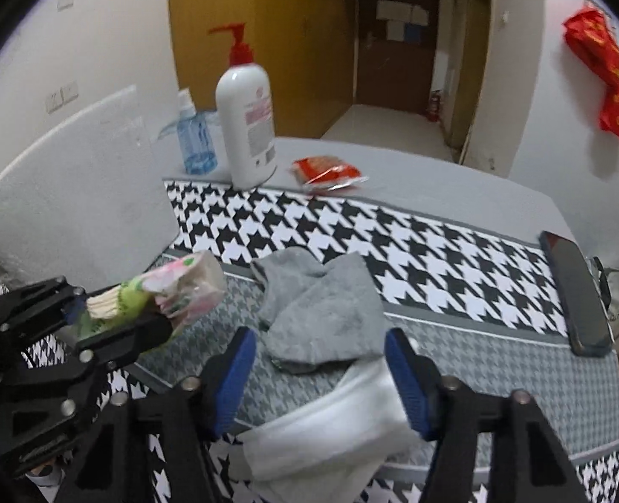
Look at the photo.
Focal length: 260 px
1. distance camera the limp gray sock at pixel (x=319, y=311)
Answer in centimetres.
Approx. 16.5 cm.
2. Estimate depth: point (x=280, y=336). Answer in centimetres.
Approx. 15.1 cm.
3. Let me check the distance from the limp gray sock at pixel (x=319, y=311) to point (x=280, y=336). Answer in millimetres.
Approx. 30 mm.
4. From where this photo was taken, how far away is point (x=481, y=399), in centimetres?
Approx. 6.1 cm.
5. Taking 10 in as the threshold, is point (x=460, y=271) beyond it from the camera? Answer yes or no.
No.
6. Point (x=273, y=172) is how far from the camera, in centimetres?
Approx. 32.8 cm.
